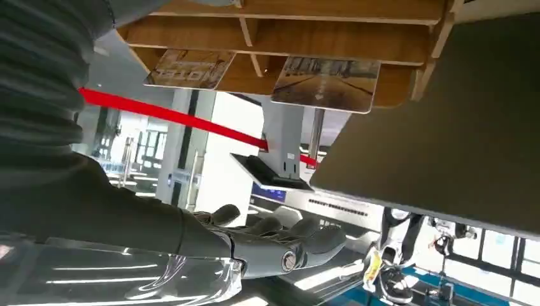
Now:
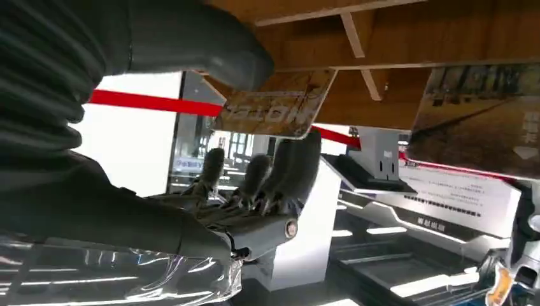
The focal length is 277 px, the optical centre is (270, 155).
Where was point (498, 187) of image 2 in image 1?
hidden
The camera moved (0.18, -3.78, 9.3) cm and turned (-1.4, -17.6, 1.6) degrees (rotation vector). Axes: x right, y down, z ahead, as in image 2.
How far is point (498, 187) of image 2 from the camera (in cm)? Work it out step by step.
In image 1: hidden, so can't triangulate
Estimated depth ~ 582.0 cm
